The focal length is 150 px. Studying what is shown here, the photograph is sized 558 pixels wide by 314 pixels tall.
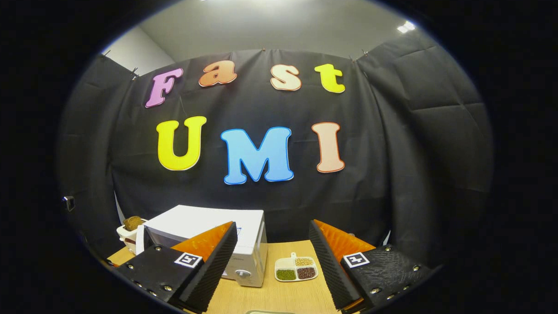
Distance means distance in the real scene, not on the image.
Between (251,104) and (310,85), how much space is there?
1.227 ft

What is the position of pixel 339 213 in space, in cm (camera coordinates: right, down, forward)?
(34.4, 35.4, 71.9)

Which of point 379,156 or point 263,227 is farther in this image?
point 379,156

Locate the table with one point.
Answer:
(273, 296)

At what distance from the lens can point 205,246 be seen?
0.262 ft

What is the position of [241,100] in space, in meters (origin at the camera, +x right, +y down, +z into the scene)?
(-0.200, -0.349, 0.720)

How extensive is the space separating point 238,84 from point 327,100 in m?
0.52

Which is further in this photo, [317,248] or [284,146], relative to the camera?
[284,146]

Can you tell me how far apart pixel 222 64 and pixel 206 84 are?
0.659 ft

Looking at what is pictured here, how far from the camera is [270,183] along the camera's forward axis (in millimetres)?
720

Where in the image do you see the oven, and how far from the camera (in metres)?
(188, 222), 0.381 metres

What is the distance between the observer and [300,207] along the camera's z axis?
0.72m

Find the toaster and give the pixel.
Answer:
(128, 232)

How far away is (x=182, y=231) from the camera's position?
312 millimetres

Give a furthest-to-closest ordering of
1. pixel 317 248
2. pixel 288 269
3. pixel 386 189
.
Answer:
pixel 386 189 → pixel 288 269 → pixel 317 248

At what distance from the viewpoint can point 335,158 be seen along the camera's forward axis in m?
0.75

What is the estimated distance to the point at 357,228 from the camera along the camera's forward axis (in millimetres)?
696

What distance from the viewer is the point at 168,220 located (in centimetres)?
36.2

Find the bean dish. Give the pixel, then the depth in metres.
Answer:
(296, 269), 0.403 metres

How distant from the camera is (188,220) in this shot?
0.40 metres

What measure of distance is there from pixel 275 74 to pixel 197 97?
482 millimetres
